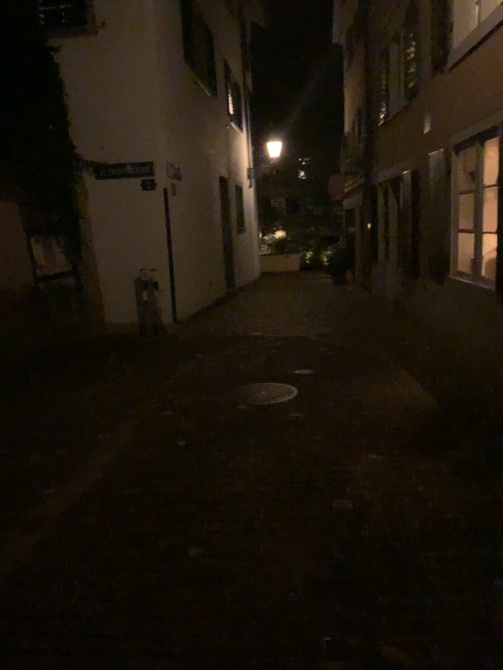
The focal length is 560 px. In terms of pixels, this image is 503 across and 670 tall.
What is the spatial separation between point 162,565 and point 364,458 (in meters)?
1.54

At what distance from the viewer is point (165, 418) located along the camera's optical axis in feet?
15.3

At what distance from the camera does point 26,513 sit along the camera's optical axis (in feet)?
10.6

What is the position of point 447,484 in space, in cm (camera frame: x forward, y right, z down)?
(317, 112, 89)

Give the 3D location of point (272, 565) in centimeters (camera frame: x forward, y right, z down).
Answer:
(256, 10, 109)

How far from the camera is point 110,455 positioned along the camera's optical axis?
3.96 meters

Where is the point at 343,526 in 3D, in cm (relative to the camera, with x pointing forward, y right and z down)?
(285, 47, 101)

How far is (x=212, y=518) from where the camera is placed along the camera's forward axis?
303 cm

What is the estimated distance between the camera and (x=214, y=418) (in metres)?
4.60

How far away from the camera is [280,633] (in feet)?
6.95

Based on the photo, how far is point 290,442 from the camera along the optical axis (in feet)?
13.1

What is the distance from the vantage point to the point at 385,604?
2232 millimetres

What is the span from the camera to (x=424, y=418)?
13.9ft

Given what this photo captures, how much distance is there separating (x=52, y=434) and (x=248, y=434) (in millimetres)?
1558
